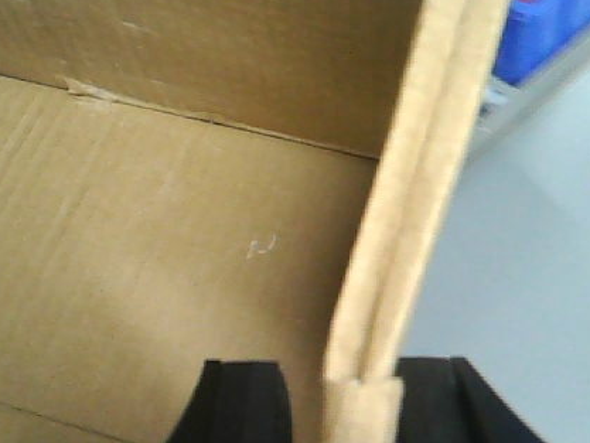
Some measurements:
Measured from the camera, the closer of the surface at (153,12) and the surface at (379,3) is the surface at (379,3).
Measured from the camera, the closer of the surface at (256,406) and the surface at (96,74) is the surface at (256,406).
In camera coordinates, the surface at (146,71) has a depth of 313 mm.
